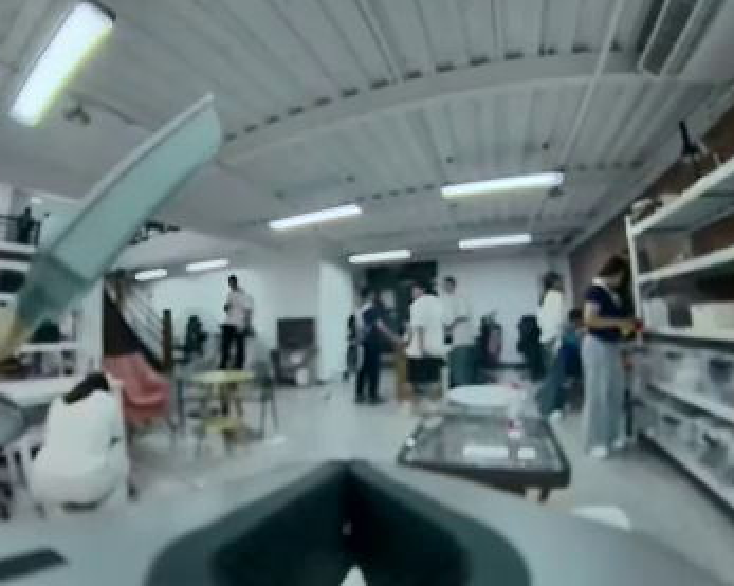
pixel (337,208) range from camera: 376 cm
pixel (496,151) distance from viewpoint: 323 cm
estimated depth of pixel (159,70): 176 cm
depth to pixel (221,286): 547 cm
